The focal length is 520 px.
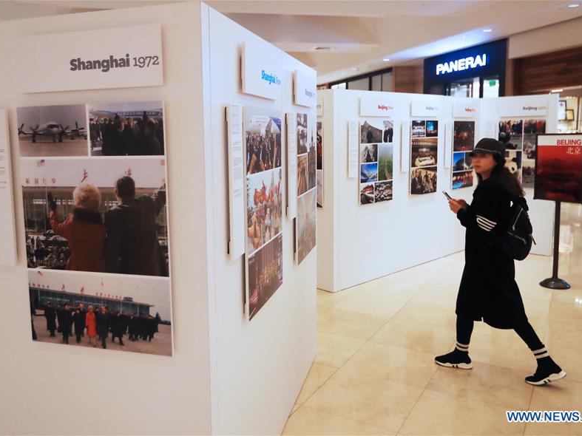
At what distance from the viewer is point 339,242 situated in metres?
6.88

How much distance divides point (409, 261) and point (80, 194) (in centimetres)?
644

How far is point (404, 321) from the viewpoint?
5764mm

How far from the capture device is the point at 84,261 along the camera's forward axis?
239 centimetres

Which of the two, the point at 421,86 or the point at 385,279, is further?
the point at 421,86

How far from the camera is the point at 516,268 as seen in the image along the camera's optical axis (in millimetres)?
7945

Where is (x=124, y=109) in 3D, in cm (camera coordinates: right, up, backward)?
(-72, 47, -225)

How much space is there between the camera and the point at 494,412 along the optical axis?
3.88 meters

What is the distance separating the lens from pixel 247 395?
285 centimetres

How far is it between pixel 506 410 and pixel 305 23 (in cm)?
1070

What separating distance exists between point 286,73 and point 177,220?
163 cm

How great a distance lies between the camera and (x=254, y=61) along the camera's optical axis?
2.78 meters

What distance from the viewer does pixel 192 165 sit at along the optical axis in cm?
225

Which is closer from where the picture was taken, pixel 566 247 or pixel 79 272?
pixel 79 272

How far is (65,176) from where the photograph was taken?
92.6 inches

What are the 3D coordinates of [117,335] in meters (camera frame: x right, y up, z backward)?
(-0.81, -0.55, -2.43)

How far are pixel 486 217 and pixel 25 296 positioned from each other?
3288 millimetres

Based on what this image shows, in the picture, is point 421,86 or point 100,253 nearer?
point 100,253

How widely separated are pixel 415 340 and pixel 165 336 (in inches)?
136

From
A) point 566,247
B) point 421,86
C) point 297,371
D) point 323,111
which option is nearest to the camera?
point 297,371

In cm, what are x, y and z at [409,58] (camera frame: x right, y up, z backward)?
(377, 508, -1659)

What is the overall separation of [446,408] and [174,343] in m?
2.46

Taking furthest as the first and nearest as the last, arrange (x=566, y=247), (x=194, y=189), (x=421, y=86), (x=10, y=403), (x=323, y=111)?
1. (x=421, y=86)
2. (x=566, y=247)
3. (x=323, y=111)
4. (x=10, y=403)
5. (x=194, y=189)
